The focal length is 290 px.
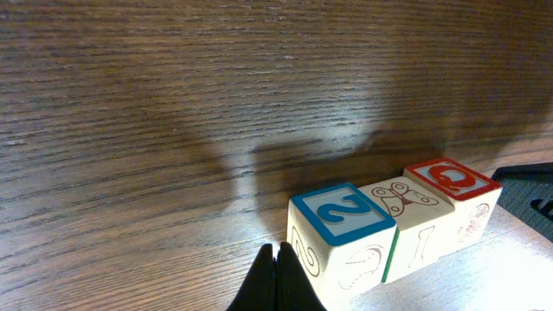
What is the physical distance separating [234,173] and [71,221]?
50 mm

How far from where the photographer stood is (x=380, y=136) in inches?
4.82

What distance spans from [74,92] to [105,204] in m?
0.034

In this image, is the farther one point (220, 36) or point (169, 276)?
point (169, 276)

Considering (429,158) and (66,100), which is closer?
(66,100)

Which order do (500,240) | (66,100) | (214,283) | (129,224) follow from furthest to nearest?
(500,240) → (214,283) → (129,224) → (66,100)

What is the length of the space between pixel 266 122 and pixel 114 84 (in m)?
0.045

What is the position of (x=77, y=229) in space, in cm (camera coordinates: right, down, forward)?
(-6.0, 2.2, 8.6)

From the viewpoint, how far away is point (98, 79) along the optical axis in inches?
2.85

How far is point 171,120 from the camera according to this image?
8.4 cm

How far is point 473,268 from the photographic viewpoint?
0.234 m

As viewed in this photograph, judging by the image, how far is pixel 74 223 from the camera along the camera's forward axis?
3.35 inches

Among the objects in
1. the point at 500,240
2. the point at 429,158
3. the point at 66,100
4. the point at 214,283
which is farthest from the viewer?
the point at 500,240

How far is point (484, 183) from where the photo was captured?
0.412ft

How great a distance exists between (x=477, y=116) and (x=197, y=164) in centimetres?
14.1

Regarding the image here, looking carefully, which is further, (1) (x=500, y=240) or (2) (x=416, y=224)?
(1) (x=500, y=240)

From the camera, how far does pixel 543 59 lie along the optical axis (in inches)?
5.88

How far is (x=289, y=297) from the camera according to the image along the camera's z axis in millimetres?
61

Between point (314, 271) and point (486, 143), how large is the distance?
5.12 inches

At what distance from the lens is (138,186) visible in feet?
0.289

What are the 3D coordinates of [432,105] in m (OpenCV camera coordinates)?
(0.070, -0.022, 0.128)

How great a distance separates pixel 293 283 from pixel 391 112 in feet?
0.274

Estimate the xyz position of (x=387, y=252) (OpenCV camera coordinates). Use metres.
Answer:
(0.041, 0.036, 0.106)
